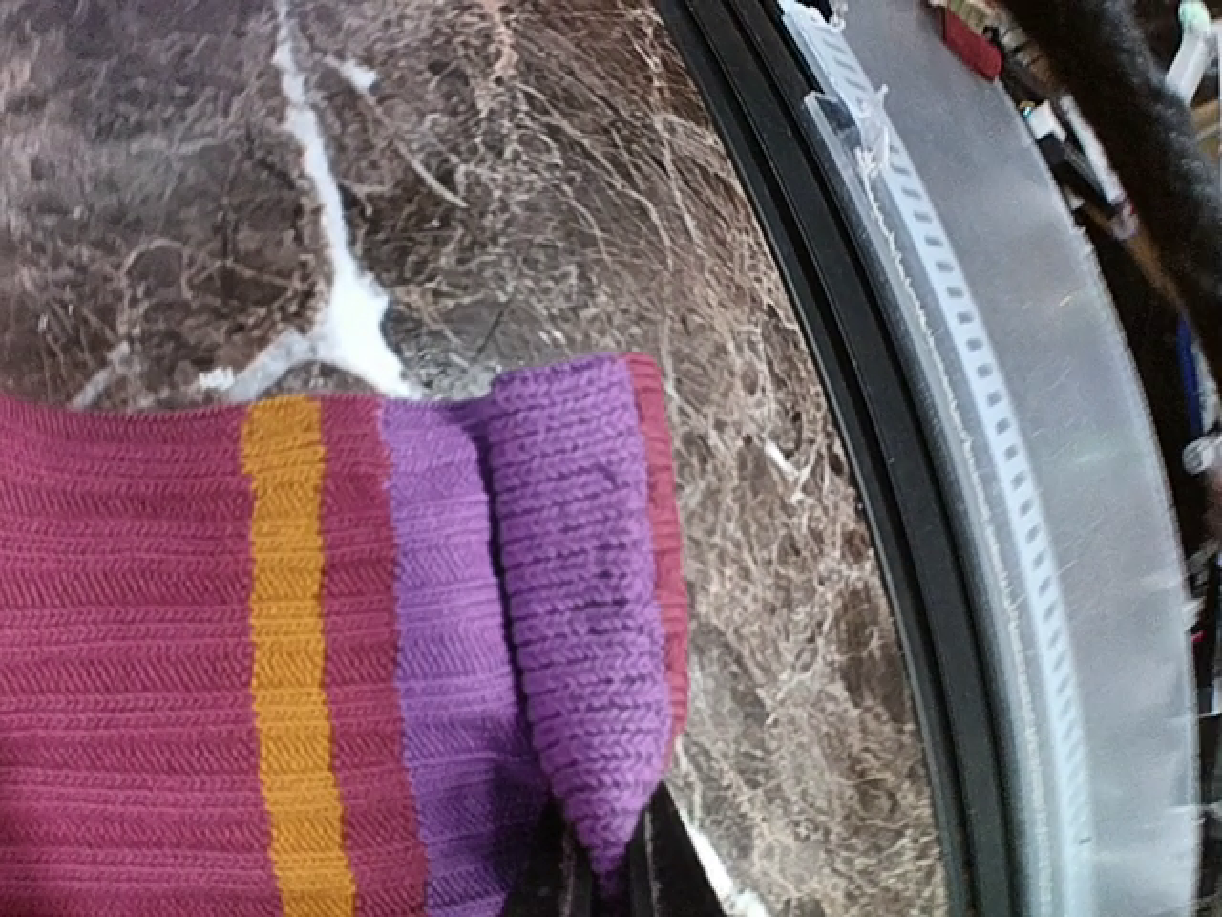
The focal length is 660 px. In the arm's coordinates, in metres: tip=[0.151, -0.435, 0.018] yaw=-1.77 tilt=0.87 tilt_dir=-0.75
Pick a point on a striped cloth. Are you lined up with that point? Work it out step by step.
Striped cloth: pixel (319, 639)
Spot straight below the gripper: (585, 799)
Gap right in the picture ~ -0.043 m
Gap up in the picture ~ 0.026 m
Picture right, in the arm's axes = (cos(yaw), sin(yaw)) = (cos(-1.77), sin(-1.77)) = (-0.198, -0.980)
Picture up, in the arm's axes = (-sin(yaw), cos(yaw)) = (0.980, -0.198)
Move = gap right * picture right + gap up * picture up = -0.043 * (-0.198, -0.980) + 0.026 * (0.980, -0.198) = (0.034, 0.037) m
New position = tip + move = (0.151, -0.435) + (0.034, 0.037) = (0.185, -0.398) m
Length of the move = sqrt(0.034**2 + 0.037**2) = 0.050 m
Lined up (within 0.02 m)? 0.050 >= 0.02, so no
